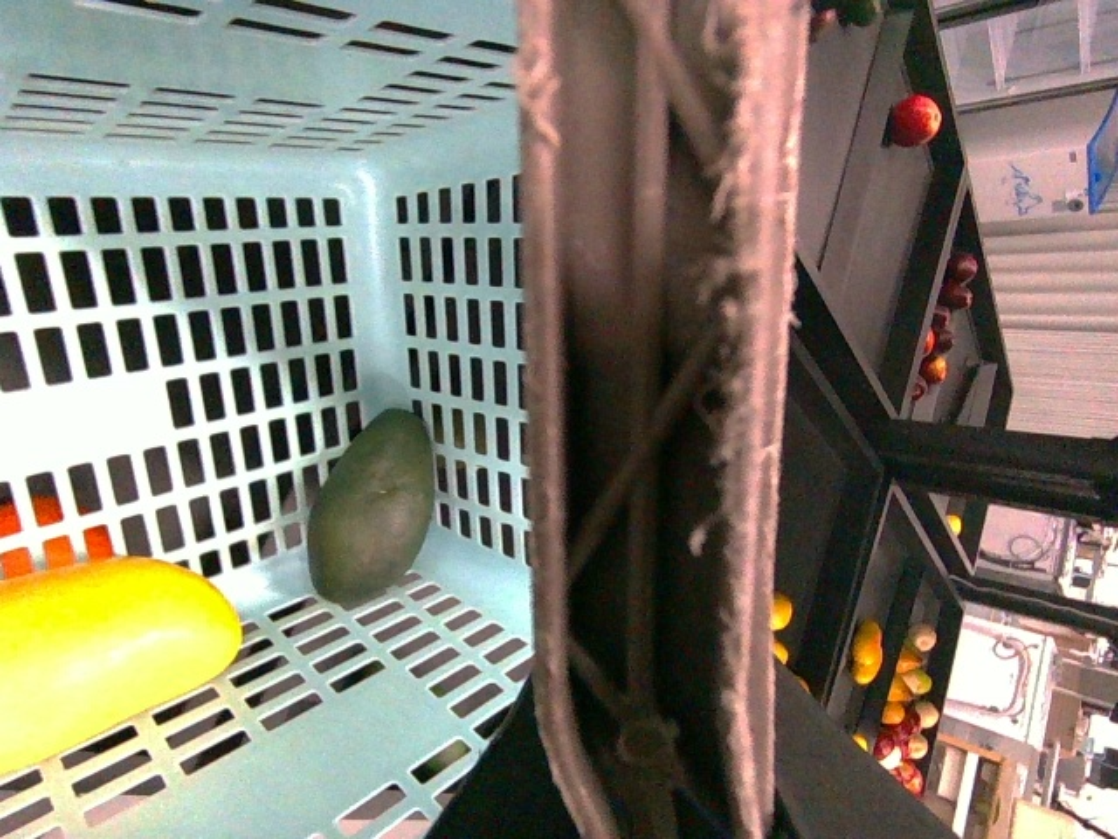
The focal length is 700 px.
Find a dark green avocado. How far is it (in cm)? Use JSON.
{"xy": [369, 509], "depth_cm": 32.0}
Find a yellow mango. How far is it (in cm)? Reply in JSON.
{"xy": [98, 675], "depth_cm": 23.3}
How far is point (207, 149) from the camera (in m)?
0.265
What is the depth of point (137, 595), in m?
0.247
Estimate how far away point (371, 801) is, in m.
0.253
